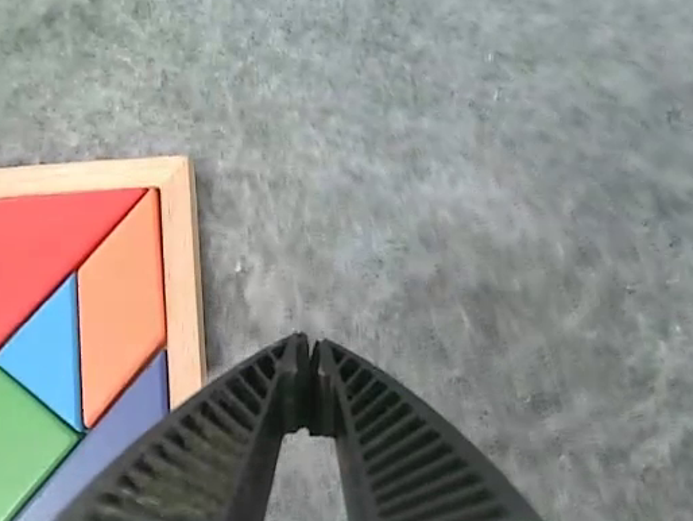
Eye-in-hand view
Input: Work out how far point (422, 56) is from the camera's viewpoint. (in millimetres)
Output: 220 millimetres
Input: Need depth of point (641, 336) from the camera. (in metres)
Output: 0.199 metres
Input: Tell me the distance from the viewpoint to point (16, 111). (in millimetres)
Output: 210 millimetres
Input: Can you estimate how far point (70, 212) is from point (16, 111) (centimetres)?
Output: 4.7 centimetres
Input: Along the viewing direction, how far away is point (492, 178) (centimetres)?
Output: 21.0 centimetres
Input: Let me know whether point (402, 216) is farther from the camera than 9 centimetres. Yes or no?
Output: Yes
